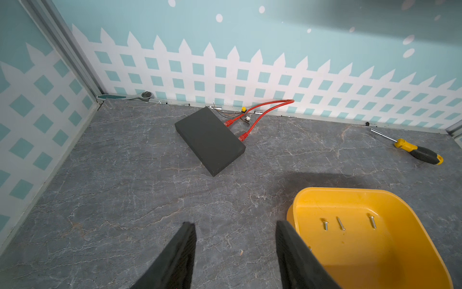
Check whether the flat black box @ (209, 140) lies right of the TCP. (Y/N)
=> N.
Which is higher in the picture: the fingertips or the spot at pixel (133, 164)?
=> The spot at pixel (133, 164).
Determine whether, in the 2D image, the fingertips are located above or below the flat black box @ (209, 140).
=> Below.
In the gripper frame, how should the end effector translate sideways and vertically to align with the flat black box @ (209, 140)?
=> Left by 5.5 cm, down by 8.6 cm.
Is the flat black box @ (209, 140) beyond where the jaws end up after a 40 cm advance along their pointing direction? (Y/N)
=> N.
